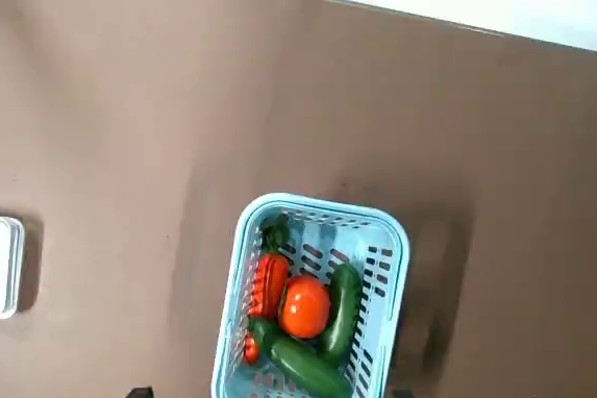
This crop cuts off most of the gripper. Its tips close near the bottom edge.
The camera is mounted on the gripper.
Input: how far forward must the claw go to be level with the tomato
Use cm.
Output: approx. 37.4 centimeters
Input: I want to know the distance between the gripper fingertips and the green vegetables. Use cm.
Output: approx. 38.8 centimeters
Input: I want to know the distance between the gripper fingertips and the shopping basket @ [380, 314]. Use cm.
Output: approx. 35.4 centimeters
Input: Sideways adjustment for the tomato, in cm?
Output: 1.7 centimeters to the right
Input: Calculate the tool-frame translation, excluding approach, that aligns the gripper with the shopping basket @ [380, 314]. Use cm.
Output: 10.9 centimeters to the right, 6.0 centimeters down
